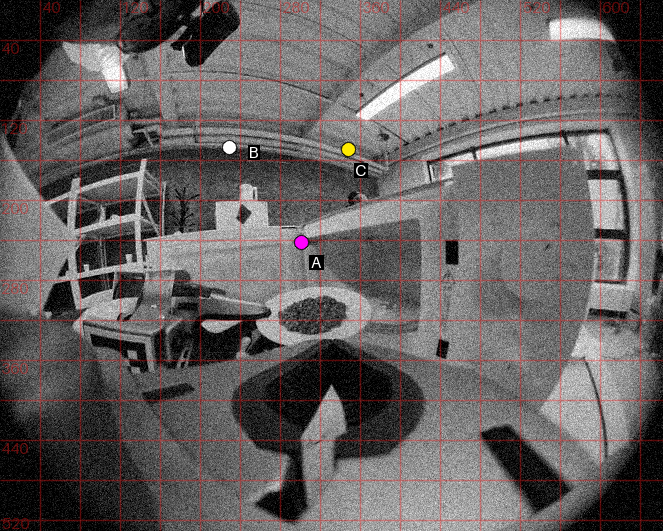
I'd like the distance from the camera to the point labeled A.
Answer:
36 cm
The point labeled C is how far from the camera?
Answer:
249 cm
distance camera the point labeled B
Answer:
160 cm
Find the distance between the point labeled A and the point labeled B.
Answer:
234 cm
